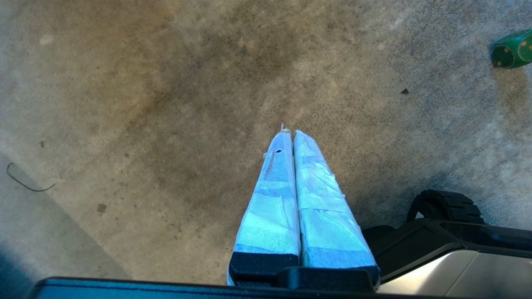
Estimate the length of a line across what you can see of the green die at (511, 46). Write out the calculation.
Physical span ≈ 5.6 cm
Edge pixels: (508, 35), (519, 67)
Span in pixels = √((519 − 508)² + (67 − 35)²) = 34 px
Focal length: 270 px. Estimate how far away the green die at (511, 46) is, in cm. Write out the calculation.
Distance = focal length × physical span / span in pixels = 270 × 5.6 / 34 = 44.5 cm
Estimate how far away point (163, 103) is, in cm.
51.9
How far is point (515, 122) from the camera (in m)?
0.516
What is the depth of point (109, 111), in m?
0.524
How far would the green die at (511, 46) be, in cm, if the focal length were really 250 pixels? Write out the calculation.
Distance = focal length × physical span / span in pixels = 250 × 5.6 / 34 = 41.2 cm
